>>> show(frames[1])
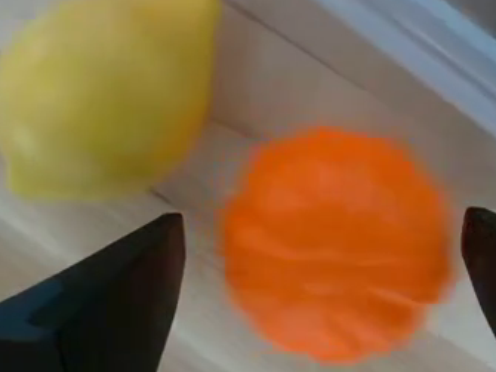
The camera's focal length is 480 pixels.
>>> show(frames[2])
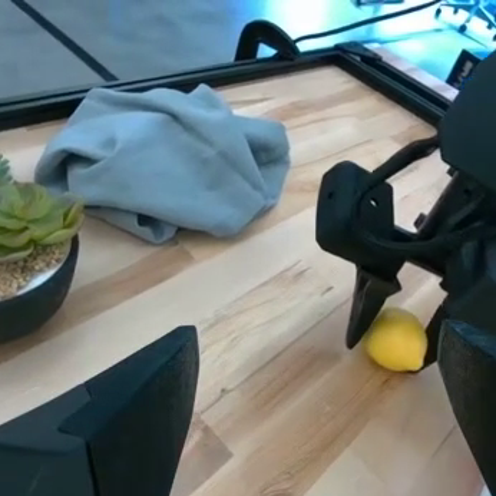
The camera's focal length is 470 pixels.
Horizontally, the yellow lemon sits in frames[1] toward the left.
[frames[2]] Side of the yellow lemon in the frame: right.
